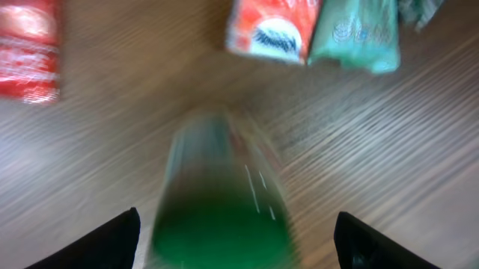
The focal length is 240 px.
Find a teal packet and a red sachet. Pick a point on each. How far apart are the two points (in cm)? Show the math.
Teal packet: pixel (356, 36), depth: about 16.6 cm
Red sachet: pixel (28, 16), depth: about 14.9 cm
Offset across the image: about 21.1 cm
Depth offset = 16.6 - 14.9 = 1.7 cm
Straight-line distance = sqrt(offset across the image^2 + depth offset^2) = sqrt(21.1^2 + 1.7^2) = 21.2 cm
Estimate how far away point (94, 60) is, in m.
0.17
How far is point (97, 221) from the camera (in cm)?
20.0
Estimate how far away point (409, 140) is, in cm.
24.8
